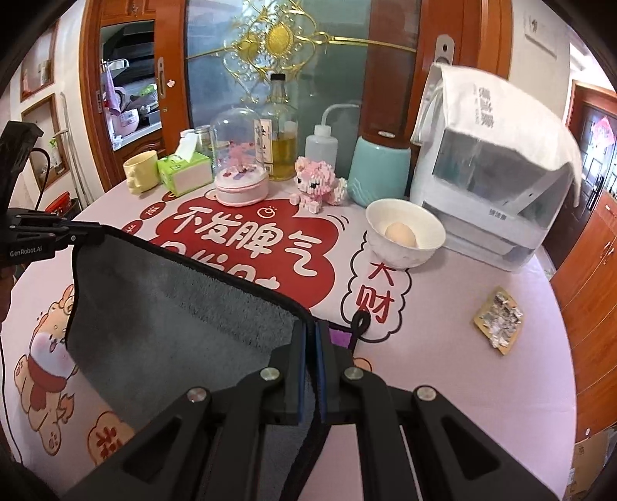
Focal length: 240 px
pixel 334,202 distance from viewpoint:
41.0 centimetres.
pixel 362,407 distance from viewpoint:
6.1 centimetres.
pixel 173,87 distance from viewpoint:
48.0 centimetres.
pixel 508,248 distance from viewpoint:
29.5 centimetres.
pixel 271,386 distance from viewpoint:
6.9 centimetres.
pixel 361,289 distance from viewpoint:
29.1 centimetres.
